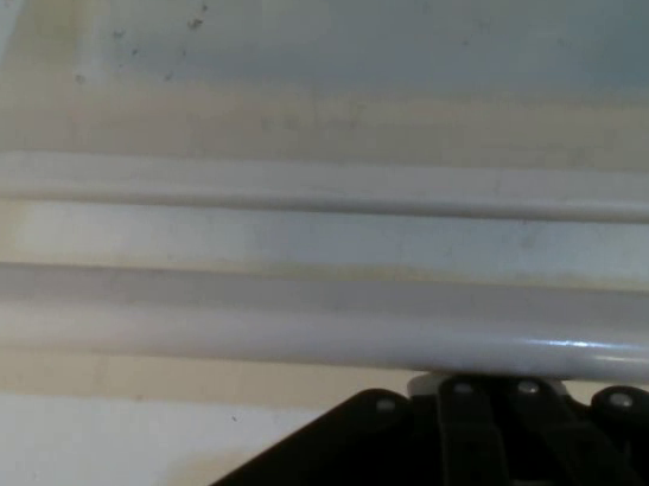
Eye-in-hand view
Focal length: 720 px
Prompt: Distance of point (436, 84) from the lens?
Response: roughly 0.269 m

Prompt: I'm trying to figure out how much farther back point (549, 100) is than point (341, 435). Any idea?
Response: roughly 0.140 m

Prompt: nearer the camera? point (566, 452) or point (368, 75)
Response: point (566, 452)

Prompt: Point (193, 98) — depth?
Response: roughly 0.281 m

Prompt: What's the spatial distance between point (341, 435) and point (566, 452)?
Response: roughly 0.036 m

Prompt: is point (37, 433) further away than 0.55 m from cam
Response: nope

